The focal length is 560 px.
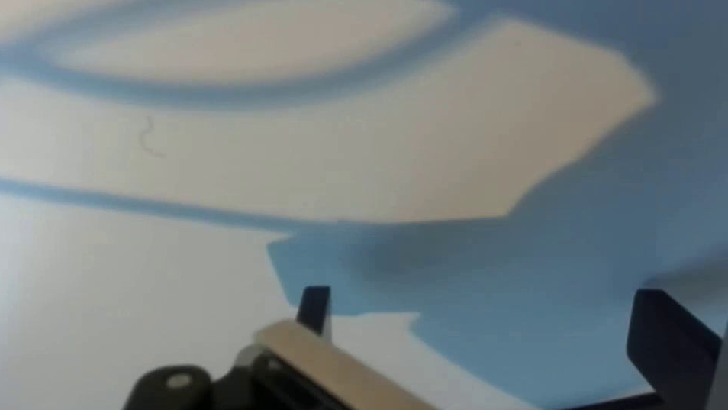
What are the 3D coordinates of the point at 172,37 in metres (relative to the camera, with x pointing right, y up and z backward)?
(-0.038, 0.034, -0.115)

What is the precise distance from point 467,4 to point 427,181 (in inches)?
1.76

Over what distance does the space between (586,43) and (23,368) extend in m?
0.238

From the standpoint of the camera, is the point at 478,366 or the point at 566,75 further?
the point at 478,366

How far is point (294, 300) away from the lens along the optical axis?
0.178m

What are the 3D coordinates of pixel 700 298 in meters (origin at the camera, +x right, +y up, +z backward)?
(0.098, -0.027, -0.160)

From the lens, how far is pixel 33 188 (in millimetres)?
151

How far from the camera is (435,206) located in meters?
0.143

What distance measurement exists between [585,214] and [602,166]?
1.6cm

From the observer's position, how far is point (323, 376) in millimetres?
98

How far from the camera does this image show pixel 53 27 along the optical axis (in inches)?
4.55

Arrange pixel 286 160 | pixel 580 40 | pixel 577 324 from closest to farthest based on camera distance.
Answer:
pixel 580 40
pixel 286 160
pixel 577 324

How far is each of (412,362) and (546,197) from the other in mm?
91

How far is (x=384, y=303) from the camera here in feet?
0.576

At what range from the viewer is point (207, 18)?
11.1cm

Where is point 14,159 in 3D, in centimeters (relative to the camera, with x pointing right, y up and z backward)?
(-8.8, 1.1, -14.4)

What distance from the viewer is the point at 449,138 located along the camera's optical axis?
127 mm

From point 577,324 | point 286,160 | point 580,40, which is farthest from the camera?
point 577,324

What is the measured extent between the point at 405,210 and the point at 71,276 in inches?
4.35

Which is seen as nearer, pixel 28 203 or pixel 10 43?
pixel 10 43

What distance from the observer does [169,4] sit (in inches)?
4.34

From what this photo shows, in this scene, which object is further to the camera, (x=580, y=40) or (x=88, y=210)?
(x=88, y=210)
